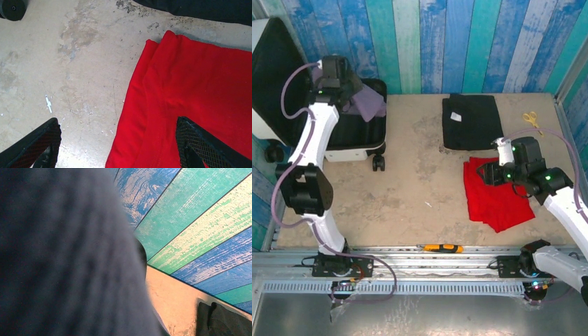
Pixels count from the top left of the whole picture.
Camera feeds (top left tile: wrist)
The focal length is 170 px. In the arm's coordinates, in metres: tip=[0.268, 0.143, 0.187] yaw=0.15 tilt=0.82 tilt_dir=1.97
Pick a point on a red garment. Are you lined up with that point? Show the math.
Red garment: pixel (193, 86)
Going straight down, the gripper lands at: (147, 122)
Offset right in the image ≈ 0.069 m
Offset up in the image ≈ 0.049 m
Image right, in the arm's axes = (cos(yaw), sin(yaw)) = (cos(0.15), sin(0.15)) = (0.989, 0.149)
Image up, in the arm's axes = (-sin(yaw), cos(yaw)) = (-0.149, 0.989)
Move = offset right × image right + offset up × image up = 0.069 × (0.989, 0.149) + 0.049 × (-0.149, 0.989) = (0.061, 0.059) m
Target = tip + move = (0.268, 0.143) + (0.061, 0.059) = (0.329, 0.202) m
Distance to move = √(0.061² + 0.059²) = 0.085 m
Lined up (within 0.02 m)? 0.085 ≥ 0.02, so no
